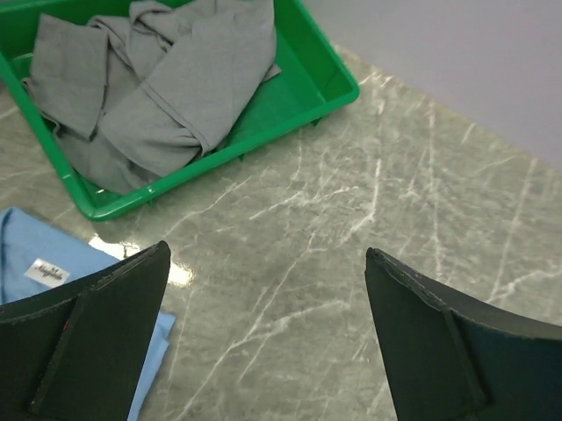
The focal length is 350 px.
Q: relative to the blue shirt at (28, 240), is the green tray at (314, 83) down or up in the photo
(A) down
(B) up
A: (B) up
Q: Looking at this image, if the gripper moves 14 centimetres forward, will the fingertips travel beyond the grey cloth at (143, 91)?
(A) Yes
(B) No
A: (B) No
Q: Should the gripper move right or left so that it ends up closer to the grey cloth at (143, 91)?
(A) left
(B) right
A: (A) left
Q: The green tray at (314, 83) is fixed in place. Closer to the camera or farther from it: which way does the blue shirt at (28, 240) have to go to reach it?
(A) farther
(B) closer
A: (A) farther
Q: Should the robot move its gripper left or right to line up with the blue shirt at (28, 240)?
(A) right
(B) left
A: (B) left
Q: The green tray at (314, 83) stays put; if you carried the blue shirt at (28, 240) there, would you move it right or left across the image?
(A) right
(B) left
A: (A) right
